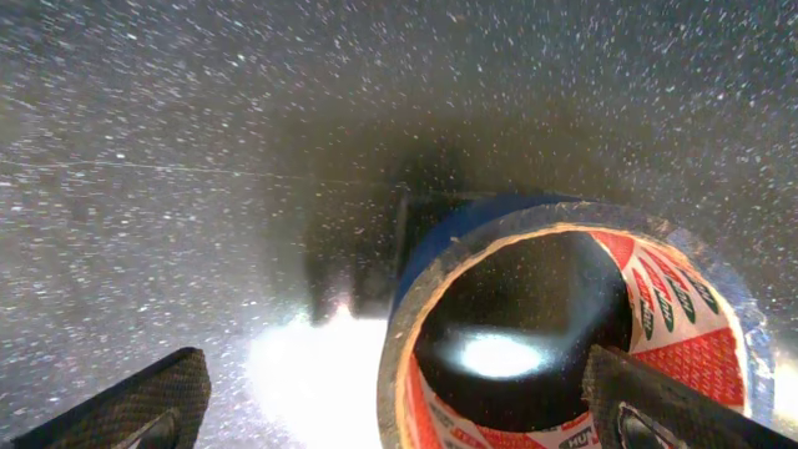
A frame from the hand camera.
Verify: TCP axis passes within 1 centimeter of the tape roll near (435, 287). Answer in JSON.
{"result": false}

